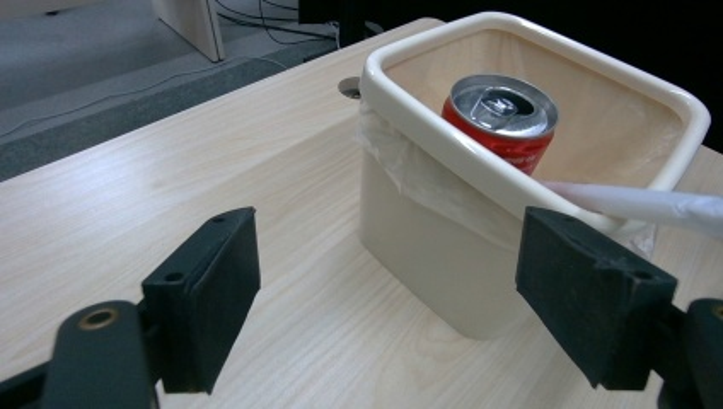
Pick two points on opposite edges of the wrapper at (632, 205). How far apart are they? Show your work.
Physical size ≈ 1.1 cm
Edge pixels: (630, 218), (636, 188)
Size in pixels = √((636 − 630)² + (218 − 188)²) = 31 px
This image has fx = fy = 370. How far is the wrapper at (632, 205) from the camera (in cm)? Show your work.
Depth = focal length × physical size / size in pixels = 370 × 1.1 / 31 = 13.1 cm
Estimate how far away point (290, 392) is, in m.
0.23
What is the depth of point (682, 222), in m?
0.12
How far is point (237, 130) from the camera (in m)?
0.39
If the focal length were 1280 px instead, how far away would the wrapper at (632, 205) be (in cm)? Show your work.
Depth = focal length × physical size / size in pixels = 1280 × 1.1 / 31 = 45.4 cm
